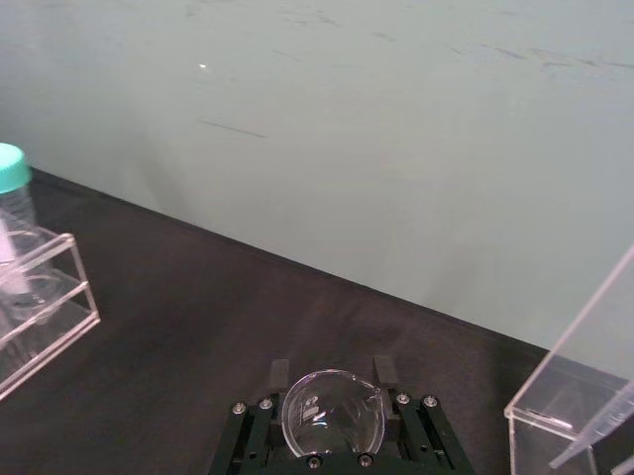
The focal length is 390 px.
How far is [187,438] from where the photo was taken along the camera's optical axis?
217mm

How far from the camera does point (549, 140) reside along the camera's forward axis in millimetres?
470

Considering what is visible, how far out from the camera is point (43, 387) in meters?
0.230

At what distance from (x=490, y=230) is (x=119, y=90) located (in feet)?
2.237

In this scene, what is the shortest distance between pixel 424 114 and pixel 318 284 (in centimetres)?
31.3

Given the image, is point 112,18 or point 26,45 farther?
point 26,45

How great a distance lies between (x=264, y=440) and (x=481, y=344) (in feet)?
0.751

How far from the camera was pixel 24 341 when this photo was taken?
22.2 centimetres

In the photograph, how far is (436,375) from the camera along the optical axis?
27.0cm

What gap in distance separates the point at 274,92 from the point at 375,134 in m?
0.167

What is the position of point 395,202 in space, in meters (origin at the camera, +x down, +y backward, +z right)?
(-0.057, -0.610, 0.125)

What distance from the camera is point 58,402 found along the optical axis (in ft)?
0.735

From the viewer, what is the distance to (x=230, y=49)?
1.901 feet

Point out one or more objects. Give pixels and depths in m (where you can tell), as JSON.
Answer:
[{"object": "small glass beaker", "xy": [333, 421]}, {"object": "black table", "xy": [178, 308], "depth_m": 0.291}]

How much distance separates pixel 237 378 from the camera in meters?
0.251

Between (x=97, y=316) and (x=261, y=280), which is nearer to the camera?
(x=97, y=316)

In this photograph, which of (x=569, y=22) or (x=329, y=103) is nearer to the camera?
(x=569, y=22)

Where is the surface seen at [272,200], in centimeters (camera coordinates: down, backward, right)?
(-6.9, -70.8, -7.7)
